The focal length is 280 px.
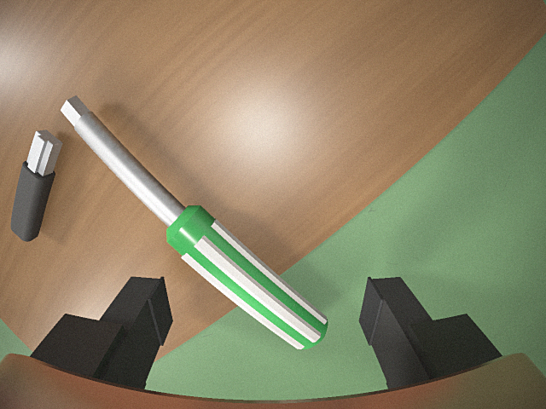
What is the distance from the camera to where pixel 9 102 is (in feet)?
0.28

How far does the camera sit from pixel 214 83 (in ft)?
0.29

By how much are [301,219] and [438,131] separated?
0.06 m

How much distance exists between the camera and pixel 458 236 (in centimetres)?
11.0

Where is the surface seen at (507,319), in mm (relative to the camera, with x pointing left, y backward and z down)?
(-154, -131, 75)

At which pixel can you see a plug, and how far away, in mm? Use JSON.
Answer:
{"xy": [35, 186], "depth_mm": 87}

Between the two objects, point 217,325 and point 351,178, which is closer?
point 351,178

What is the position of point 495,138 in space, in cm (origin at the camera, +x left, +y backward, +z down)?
(-9.9, -9.6, -2.9)

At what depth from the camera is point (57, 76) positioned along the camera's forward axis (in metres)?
0.09

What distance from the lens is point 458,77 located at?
0.09m

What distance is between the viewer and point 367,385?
5.51 inches

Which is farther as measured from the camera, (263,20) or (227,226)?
(227,226)

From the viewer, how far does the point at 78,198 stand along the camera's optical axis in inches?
3.99

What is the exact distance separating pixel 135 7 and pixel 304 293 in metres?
0.14

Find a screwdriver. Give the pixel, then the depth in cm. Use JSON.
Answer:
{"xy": [206, 241], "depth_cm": 8.9}

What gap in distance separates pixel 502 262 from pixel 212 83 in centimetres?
16.4

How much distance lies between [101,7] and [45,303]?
0.15m

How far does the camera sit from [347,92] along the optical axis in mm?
91
